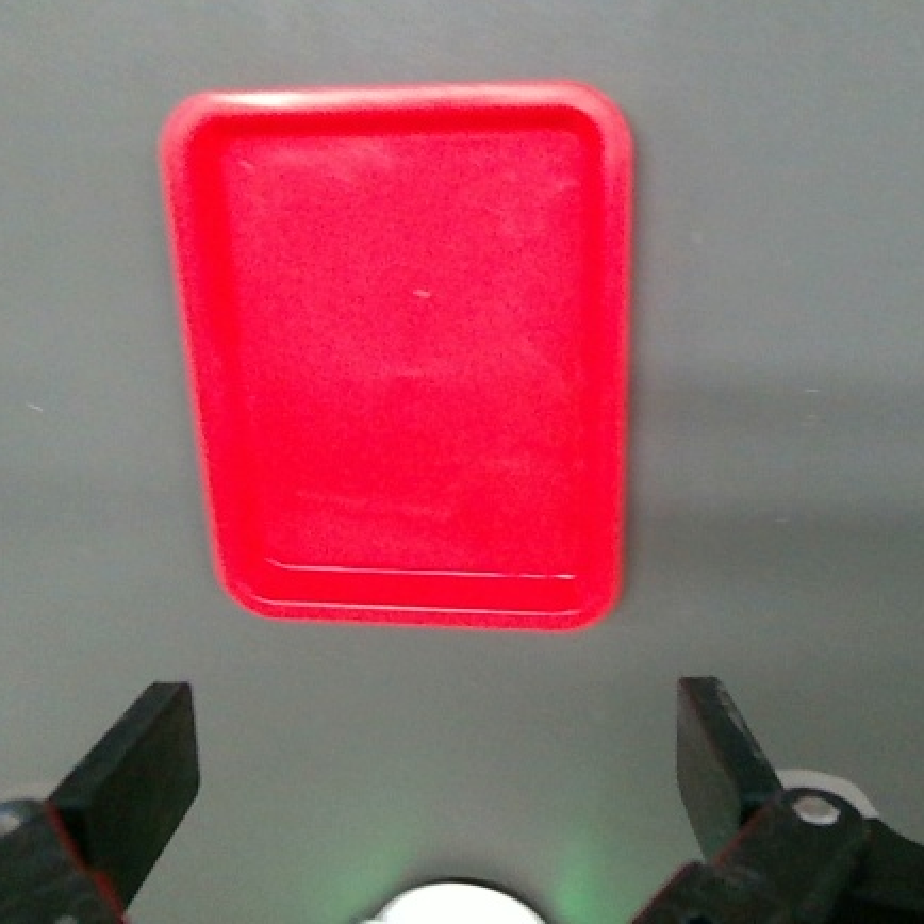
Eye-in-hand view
Compared with the fingertips, the red tray located at (403, 254) sits off to the side by 44mm to the left.
In the eye-in-hand camera, the up/down gap between the gripper's aim and the red tray located at (403, 254) is 133mm up.
